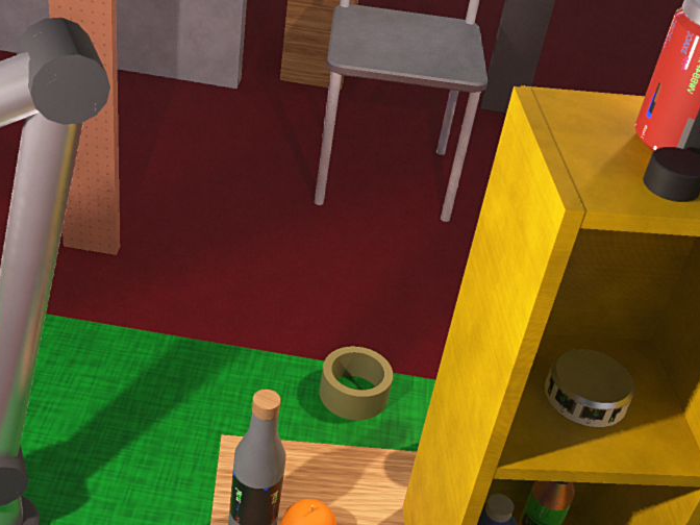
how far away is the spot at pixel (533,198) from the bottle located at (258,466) 47 centimeters
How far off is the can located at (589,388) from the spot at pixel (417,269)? 172 centimeters
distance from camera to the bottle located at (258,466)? 109 centimeters
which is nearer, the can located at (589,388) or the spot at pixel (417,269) the can located at (589,388)
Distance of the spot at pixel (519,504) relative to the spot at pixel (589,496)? 9 centimeters
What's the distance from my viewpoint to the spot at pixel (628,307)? 107 centimeters
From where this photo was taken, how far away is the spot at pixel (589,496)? 125 centimeters
